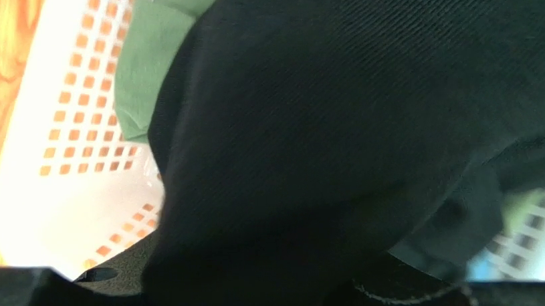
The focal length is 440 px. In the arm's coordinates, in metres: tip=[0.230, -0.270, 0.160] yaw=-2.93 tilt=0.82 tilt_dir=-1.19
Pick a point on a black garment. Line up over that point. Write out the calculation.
Black garment: pixel (437, 29)
Where the gripper would land: (300, 153)
Offset right in the picture: about 0.043 m
Offset up in the picture: about 0.044 m
Picture right, in the arm's axes = (cos(yaw), sin(yaw)) = (cos(-2.93), sin(-2.93)) = (-0.978, -0.210)
Picture up, in the arm's axes = (-sin(yaw), cos(yaw)) = (0.210, -0.978)
Move = offset right * picture right + offset up * picture up = 0.043 * (-0.978, -0.210) + 0.044 * (0.210, -0.978) = (-0.033, -0.052) m
Goal = tip + move = (0.230, -0.270) + (-0.033, -0.052) = (0.197, -0.322) m
Length of the move = sqrt((-0.033)^2 + (-0.052)^2) = 0.062 m
Lined up to begin with (within 0.02 m)? 0.062 >= 0.02, so no
